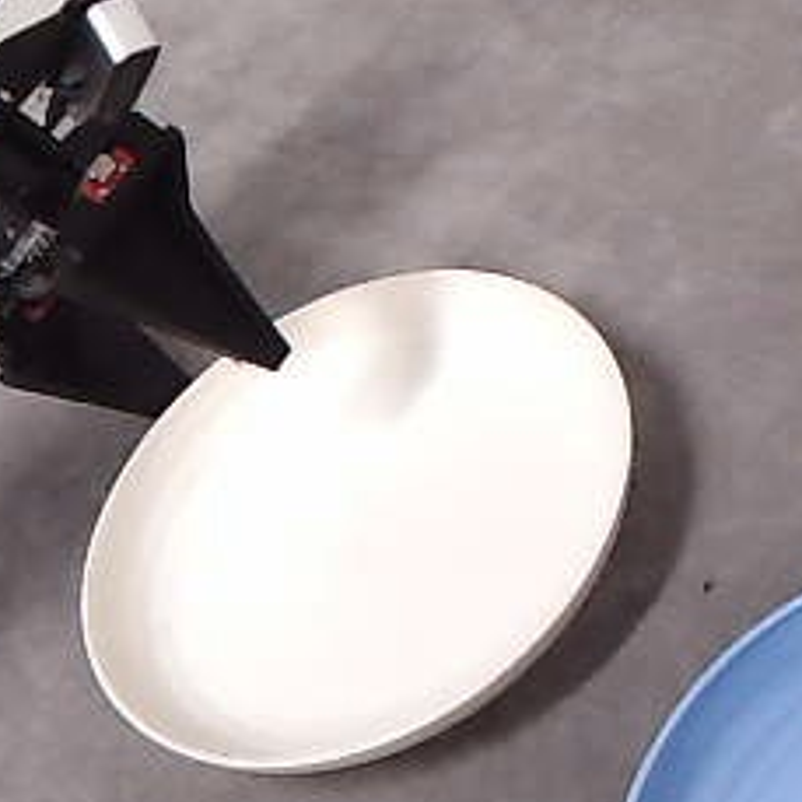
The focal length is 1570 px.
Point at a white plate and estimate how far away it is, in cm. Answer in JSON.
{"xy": [344, 537], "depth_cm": 53.4}
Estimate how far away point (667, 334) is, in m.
0.54
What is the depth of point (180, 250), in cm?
50.9
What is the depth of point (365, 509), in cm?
53.8
